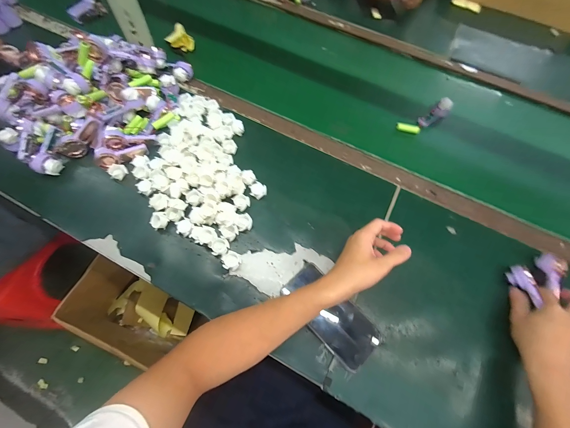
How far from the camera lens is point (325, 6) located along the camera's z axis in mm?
799

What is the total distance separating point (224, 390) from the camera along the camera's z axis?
1.575ft

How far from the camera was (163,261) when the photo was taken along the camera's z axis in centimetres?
43.9

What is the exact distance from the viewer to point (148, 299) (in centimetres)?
94.0

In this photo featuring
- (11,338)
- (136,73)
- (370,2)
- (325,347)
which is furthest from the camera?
(11,338)

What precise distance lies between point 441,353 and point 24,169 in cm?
83.2

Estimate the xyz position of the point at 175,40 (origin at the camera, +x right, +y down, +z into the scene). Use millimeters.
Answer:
(-285, -450, 642)

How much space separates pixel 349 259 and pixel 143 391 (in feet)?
0.99

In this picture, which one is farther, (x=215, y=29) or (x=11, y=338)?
(x=11, y=338)

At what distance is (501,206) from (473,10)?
733mm

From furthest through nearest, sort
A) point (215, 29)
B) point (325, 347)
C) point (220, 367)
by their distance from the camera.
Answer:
point (215, 29) → point (325, 347) → point (220, 367)

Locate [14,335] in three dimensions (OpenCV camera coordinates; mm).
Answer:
(-1325, 598, 1213)

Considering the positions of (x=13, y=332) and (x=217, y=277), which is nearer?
(x=217, y=277)

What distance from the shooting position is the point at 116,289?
0.87 metres

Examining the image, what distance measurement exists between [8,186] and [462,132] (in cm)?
100.5

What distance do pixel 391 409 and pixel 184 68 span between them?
0.78 m

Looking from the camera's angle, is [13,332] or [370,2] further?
[13,332]

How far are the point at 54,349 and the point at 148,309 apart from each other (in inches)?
20.72

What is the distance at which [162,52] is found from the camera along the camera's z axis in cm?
57.2

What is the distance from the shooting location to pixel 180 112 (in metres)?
0.55

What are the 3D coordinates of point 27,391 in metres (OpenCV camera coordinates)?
(-0.970, 0.669, 0.933)

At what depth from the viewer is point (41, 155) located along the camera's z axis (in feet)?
1.55

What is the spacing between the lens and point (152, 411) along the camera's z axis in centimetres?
29.1
